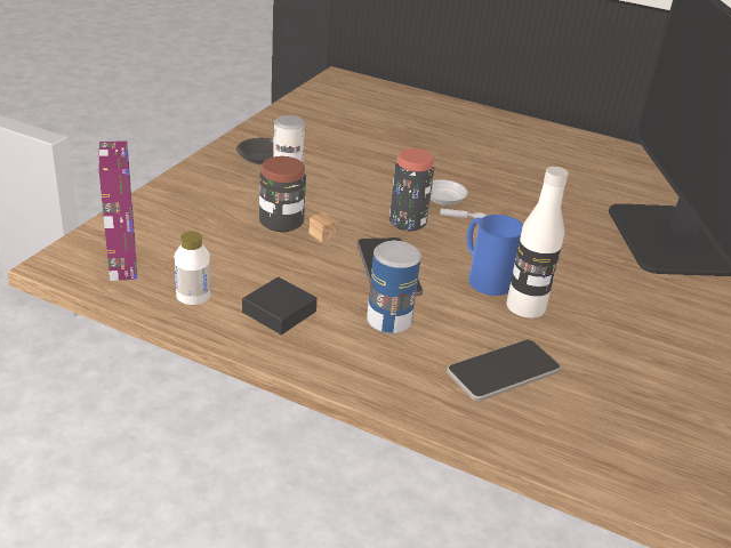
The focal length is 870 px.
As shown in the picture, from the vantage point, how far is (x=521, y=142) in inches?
71.80

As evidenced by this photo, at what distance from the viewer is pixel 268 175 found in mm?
1394

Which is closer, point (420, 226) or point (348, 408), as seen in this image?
point (348, 408)

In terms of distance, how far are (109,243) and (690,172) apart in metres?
0.945

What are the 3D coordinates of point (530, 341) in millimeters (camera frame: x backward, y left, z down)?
(-1243, -236, 97)

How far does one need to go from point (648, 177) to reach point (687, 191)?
274 millimetres

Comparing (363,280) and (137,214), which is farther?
(137,214)

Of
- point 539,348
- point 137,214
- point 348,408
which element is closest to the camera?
point 348,408

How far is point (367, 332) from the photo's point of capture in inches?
48.92

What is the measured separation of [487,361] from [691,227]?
522mm

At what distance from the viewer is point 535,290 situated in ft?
4.193

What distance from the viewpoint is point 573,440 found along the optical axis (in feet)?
3.598

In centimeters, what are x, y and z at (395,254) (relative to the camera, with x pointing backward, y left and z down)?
(-119.5, -4.2, -2.8)

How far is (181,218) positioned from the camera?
146.0 centimetres

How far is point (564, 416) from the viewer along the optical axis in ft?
3.714

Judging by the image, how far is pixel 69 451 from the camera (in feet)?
7.363

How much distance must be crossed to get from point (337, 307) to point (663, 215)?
67.3 cm
